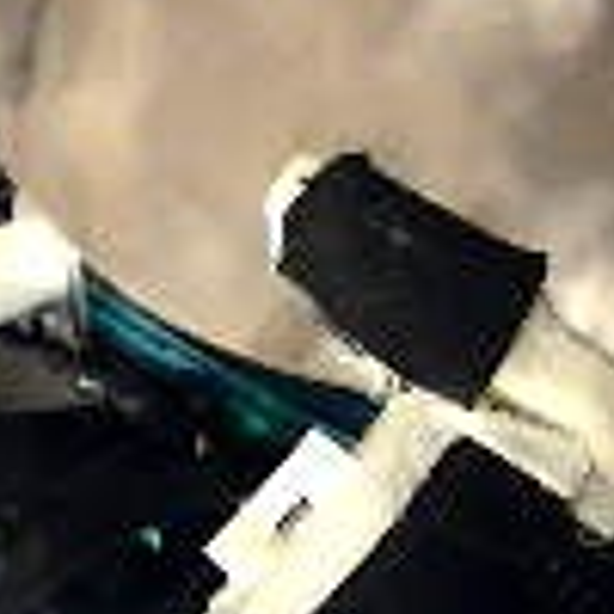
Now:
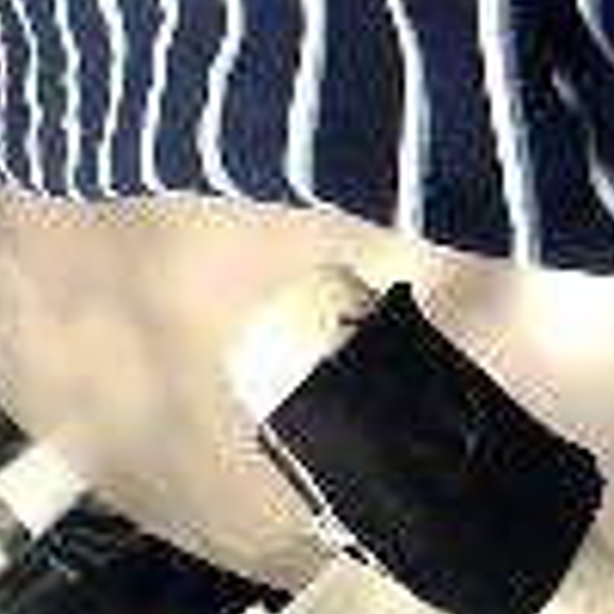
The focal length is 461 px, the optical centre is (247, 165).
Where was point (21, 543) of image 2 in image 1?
out of view
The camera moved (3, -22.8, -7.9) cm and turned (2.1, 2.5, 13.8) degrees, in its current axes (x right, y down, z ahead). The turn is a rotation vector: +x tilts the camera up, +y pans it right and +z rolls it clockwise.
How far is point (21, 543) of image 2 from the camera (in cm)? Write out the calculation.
Same point in image 1: out of view, so can't triangulate
Depth ≈ 41.9 cm
